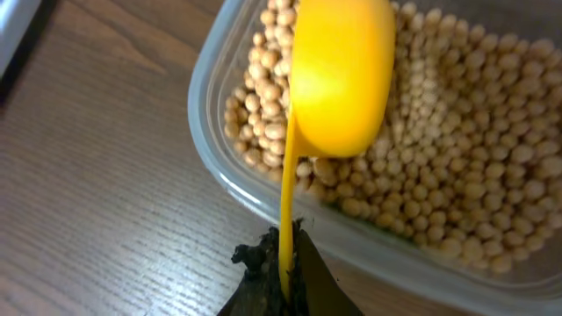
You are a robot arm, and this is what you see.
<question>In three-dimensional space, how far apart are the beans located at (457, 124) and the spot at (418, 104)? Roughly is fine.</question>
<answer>18 millimetres</answer>
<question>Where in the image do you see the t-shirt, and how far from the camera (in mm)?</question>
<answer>I don't see any t-shirt in this image.</answer>
